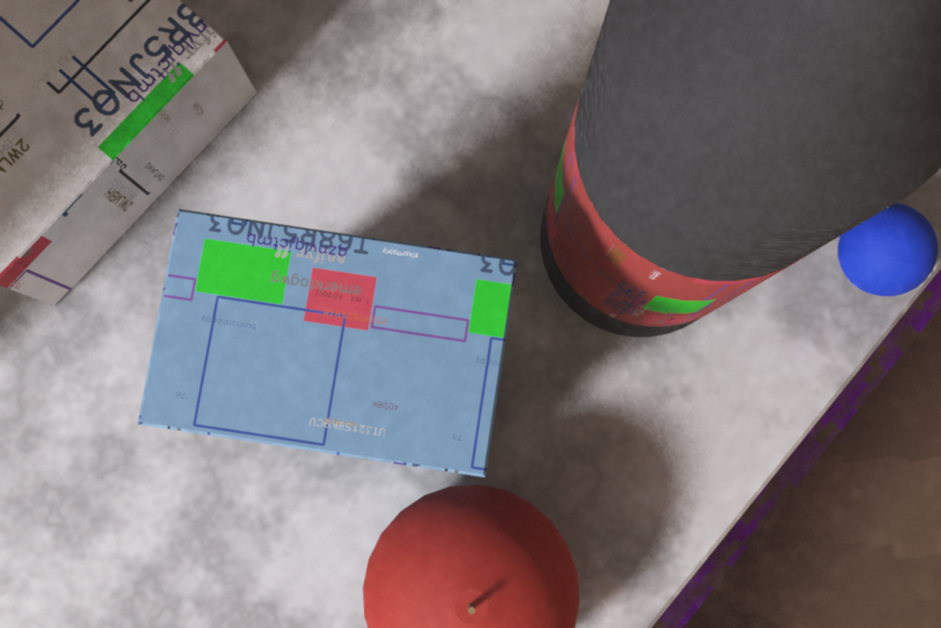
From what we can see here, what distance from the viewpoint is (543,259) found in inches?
18.91

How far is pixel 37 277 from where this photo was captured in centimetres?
44.5

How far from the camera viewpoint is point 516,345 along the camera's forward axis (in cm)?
47.9

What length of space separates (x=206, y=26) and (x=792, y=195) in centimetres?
27.3

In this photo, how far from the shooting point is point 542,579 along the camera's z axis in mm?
398

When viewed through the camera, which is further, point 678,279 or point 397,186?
point 397,186

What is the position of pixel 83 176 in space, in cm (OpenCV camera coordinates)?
(-14.9, -5.3, 42.3)

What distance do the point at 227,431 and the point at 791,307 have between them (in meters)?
0.275

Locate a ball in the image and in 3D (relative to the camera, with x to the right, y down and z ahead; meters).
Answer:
(889, 251), at (0.170, -0.025, 0.446)

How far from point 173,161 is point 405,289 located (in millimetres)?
203

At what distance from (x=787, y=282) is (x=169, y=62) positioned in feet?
0.905

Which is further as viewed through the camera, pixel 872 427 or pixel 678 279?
pixel 872 427

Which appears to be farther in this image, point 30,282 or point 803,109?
point 30,282

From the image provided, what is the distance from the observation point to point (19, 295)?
48.1 cm

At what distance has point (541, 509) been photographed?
18.50 inches

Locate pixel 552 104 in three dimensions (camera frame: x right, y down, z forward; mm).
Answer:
(37, -94, 493)

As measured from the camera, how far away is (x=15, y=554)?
0.467 m

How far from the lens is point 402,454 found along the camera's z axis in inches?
12.04
